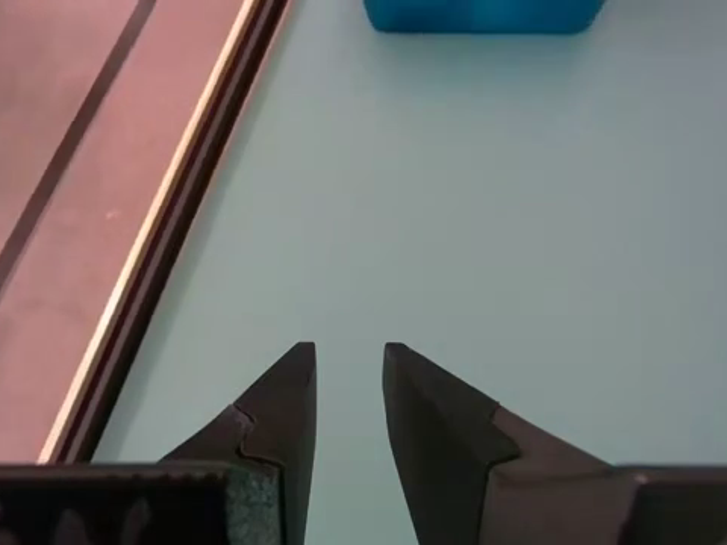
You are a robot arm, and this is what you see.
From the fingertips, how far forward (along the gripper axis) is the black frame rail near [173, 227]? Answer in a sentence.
Along the gripper's pointing direction, the black frame rail near [173, 227] lies ahead of the fingertips by 10.2 inches.
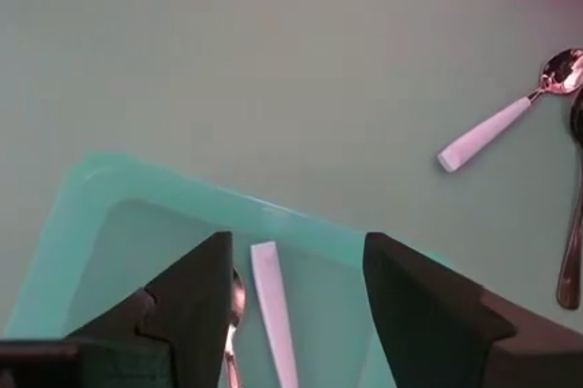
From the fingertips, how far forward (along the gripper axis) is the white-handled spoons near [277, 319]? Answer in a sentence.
Along the gripper's pointing direction, the white-handled spoons near [277, 319] lies ahead of the fingertips by 4.2 inches.
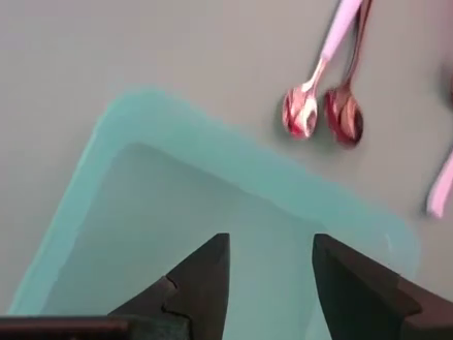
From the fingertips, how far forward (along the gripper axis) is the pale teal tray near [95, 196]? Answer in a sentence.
Along the gripper's pointing direction, the pale teal tray near [95, 196] lies ahead of the fingertips by 3.0 inches.
